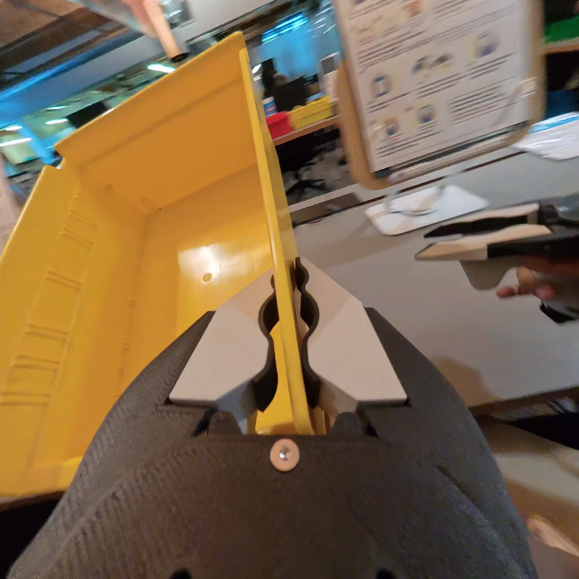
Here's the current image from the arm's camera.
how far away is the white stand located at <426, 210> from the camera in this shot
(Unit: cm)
Approximately 58.2 centimeters.
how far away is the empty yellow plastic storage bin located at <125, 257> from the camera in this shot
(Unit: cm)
Approximately 26.6 centimeters.
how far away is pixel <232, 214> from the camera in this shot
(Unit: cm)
Approximately 25.9 centimeters.
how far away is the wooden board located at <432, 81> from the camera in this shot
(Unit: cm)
Approximately 42.4 centimeters.
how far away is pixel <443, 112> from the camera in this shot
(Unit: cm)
Approximately 43.3 centimeters.
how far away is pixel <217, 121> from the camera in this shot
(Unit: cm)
Approximately 24.3 centimeters.
